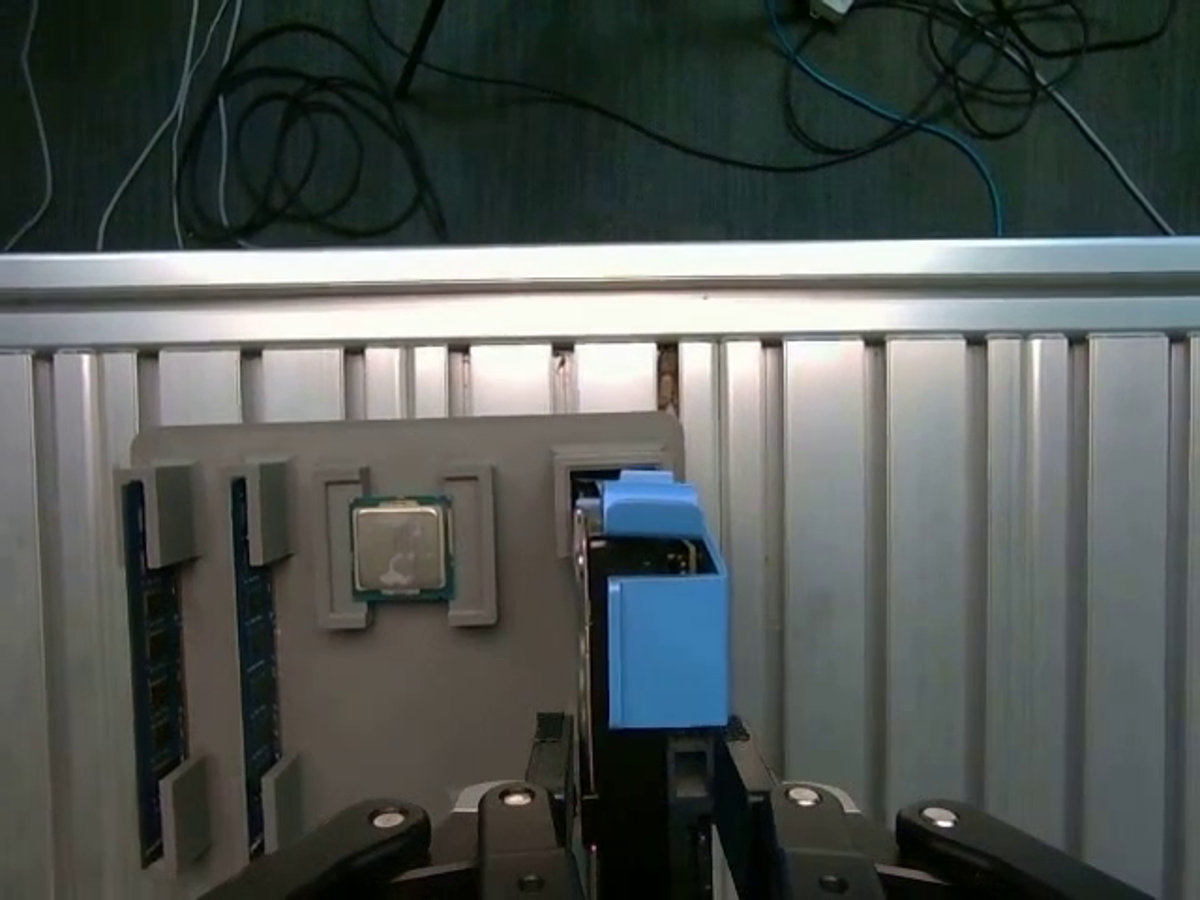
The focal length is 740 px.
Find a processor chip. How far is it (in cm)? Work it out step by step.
Position in the image: (398, 533)
Edge pixels: (399, 498), (403, 599)
Size in pixels = √((403 - 399)² + (599 - 498)²) = 101 px
Real size ≈ 3.7 cm
Distance from the camera = focal length · real size / size in pixels = 740 · 3.7 / 101 = 27.1 cm
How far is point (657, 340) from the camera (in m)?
0.285
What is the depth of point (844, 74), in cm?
111.6
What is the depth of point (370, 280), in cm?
28.1
